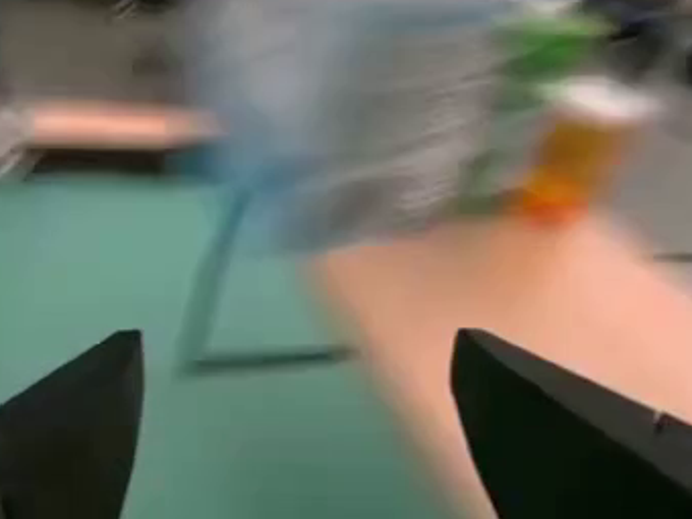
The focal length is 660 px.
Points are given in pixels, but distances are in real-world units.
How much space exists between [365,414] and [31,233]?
0.862 ft

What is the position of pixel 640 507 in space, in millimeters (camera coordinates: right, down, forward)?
(28, 24, 70)

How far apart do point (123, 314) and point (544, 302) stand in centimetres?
25.6

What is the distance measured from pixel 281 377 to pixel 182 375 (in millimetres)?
64

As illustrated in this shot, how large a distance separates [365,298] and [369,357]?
2.9 centimetres

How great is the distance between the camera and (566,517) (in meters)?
0.08

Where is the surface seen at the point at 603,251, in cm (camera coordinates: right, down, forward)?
(12.2, -0.4, 34.4)

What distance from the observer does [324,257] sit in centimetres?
26.5

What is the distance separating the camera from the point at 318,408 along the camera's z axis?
0.40 m

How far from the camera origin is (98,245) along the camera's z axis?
0.46 meters

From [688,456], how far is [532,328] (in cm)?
19.7

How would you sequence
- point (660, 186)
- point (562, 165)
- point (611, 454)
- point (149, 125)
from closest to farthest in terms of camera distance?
point (611, 454), point (562, 165), point (149, 125), point (660, 186)

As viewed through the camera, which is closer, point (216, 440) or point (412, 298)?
point (412, 298)

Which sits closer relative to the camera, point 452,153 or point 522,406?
point 522,406

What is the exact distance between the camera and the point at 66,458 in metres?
0.07

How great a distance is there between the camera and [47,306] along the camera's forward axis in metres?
0.39

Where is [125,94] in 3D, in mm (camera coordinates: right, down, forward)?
(-978, -732, 2777)

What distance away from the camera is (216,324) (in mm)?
433

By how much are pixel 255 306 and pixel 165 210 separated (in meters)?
0.13

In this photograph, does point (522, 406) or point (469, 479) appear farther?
point (469, 479)

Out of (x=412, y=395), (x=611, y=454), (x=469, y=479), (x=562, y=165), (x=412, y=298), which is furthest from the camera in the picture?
(x=562, y=165)

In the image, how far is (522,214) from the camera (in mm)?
353

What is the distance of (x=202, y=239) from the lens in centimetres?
50.6
